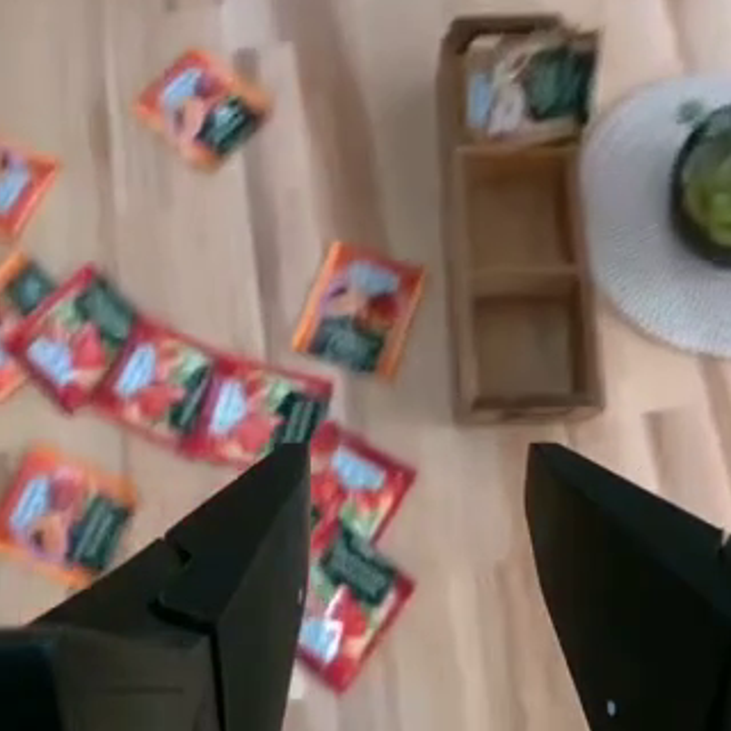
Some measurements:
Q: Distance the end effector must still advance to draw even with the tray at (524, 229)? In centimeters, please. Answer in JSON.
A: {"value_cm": 37.3}
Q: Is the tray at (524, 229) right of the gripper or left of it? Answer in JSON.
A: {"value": "right"}
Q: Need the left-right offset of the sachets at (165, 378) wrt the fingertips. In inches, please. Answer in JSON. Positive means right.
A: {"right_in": -5.1}
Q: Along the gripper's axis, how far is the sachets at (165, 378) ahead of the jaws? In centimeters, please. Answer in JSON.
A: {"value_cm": 32.1}
